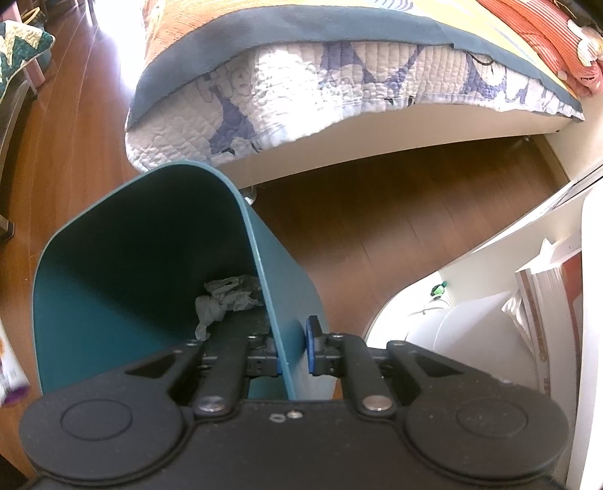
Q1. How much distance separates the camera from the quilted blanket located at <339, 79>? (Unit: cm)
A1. I'd say 20.6 cm.

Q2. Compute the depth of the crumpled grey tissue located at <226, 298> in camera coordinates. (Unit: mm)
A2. About 280 mm from the camera.

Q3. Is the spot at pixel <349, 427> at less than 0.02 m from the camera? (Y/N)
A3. N

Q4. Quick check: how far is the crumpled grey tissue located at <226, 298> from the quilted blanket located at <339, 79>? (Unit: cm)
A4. Roughly 23.5 cm in a straight line.

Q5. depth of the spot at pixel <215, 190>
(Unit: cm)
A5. It's 13.9 cm away.

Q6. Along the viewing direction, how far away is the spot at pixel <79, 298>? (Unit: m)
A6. 0.177 m, roughly.

